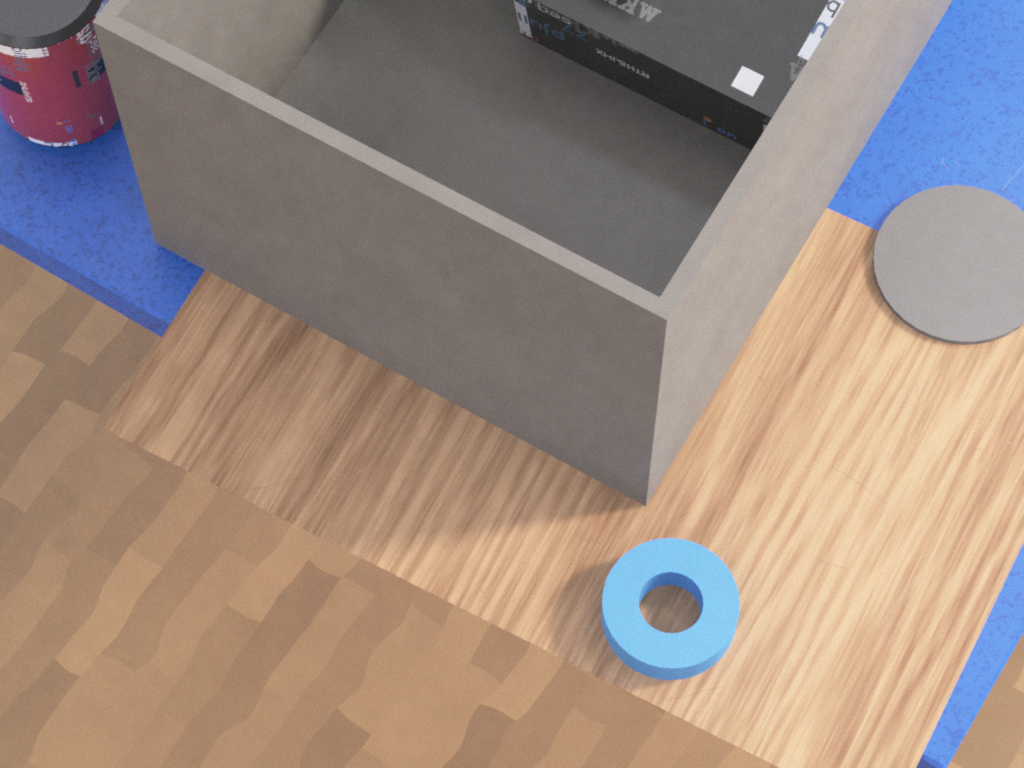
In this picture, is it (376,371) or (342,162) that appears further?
(376,371)

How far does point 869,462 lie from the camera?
1334mm

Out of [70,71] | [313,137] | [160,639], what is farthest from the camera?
[160,639]

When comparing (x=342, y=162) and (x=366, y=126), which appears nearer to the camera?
(x=342, y=162)

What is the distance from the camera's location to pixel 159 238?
137.9 cm

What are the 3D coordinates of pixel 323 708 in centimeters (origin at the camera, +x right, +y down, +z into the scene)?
(-16.3, 28.0, 224.0)

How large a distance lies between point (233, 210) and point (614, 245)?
215 millimetres

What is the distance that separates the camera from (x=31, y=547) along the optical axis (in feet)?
7.554

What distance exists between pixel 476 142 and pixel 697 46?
0.135 meters

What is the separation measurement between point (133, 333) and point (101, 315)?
0.036 m

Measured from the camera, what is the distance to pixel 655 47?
1360mm

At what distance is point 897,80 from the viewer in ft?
4.606

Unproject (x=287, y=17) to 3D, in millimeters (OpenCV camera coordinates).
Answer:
(-119, -195, 1381)

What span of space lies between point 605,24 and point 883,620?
343 mm

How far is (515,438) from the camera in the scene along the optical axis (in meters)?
1.340

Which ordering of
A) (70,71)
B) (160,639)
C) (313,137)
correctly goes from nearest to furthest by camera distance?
1. (313,137)
2. (70,71)
3. (160,639)

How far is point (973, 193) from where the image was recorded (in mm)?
1393

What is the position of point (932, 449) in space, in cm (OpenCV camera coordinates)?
(21.6, 3.4, 133.6)

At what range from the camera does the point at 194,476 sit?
7.642 feet

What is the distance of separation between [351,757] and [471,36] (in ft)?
3.101

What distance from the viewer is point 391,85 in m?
1.423

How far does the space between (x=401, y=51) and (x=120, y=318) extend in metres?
1.015
